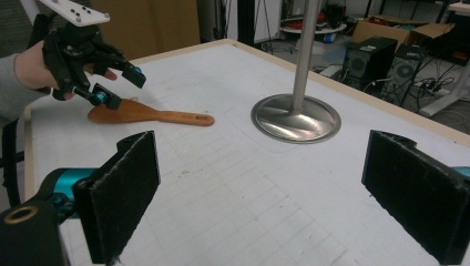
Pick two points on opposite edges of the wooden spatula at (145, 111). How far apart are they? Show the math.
Actual size ≈ 19.0 cm
Edges: (91, 110), (195, 113)
Size in the image = √((195 − 91)² + (113 − 110)²) = 104 px
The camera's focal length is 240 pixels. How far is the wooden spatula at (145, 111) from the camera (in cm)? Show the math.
Distance from the camera = focal length × actual size / size in the image = 240 × 19.0 / 104 = 43.8 cm
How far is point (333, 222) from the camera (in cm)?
25.0
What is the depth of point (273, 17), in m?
2.208
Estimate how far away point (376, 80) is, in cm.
169.3
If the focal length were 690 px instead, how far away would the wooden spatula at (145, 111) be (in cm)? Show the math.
Distance from the camera = focal length × actual size / size in the image = 690 × 19.0 / 104 = 126.1 cm
